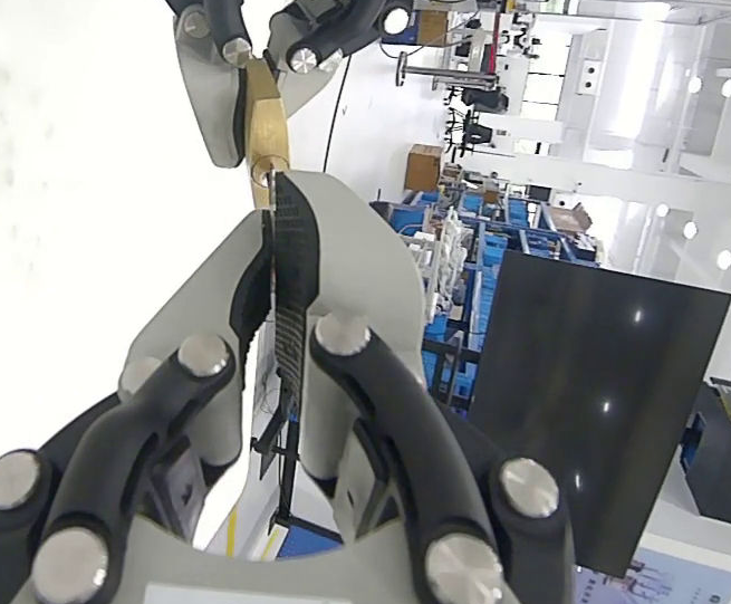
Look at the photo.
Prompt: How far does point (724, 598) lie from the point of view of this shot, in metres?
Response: 3.518 metres

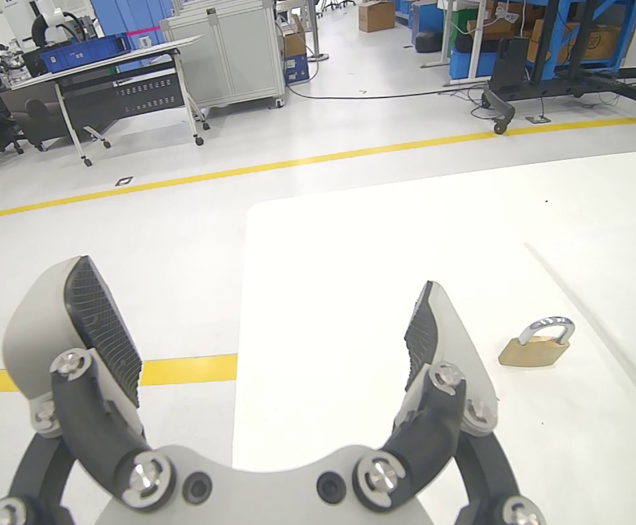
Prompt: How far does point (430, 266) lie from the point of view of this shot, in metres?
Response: 0.390 metres

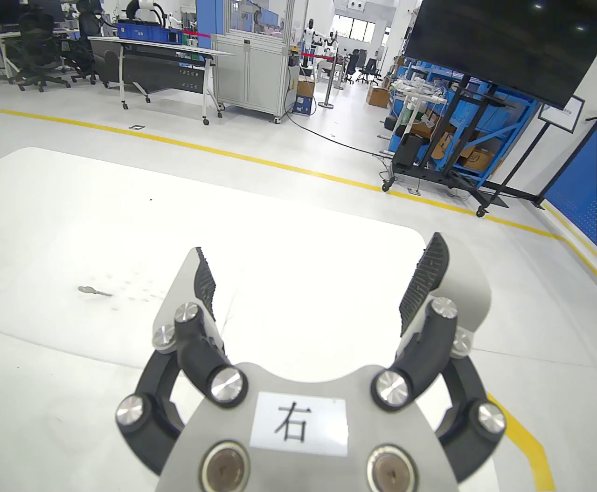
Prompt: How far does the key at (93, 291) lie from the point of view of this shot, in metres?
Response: 0.295 metres

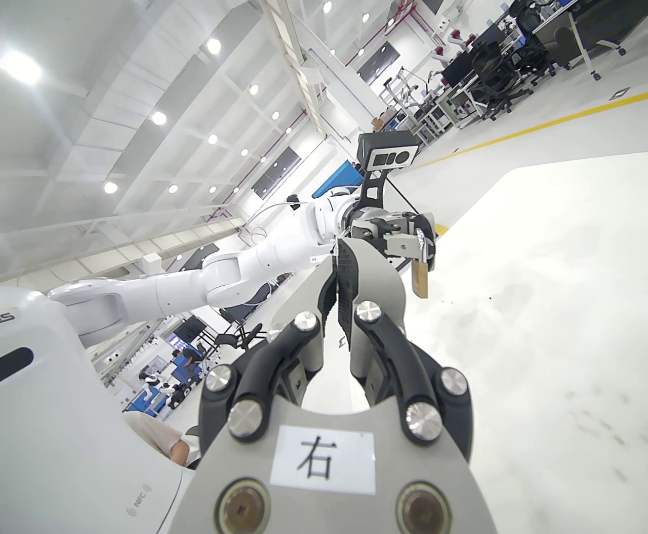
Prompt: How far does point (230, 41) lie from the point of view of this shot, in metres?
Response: 3.267 metres

